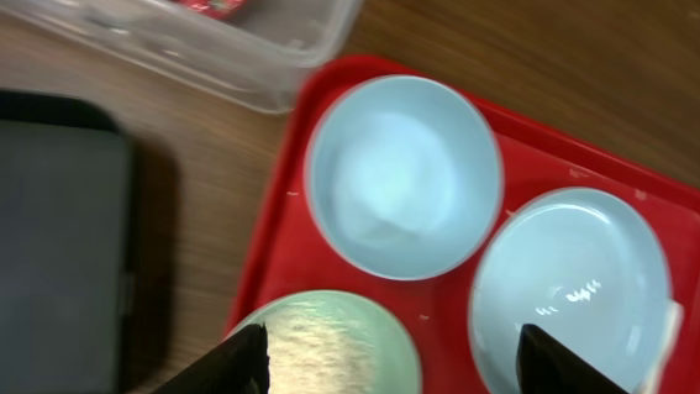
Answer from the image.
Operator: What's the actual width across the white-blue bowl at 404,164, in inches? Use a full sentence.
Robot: For the white-blue bowl at 404,164, the width is 4.7 inches.
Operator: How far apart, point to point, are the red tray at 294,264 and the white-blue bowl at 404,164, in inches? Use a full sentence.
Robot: The red tray at 294,264 and the white-blue bowl at 404,164 are 3.9 inches apart.
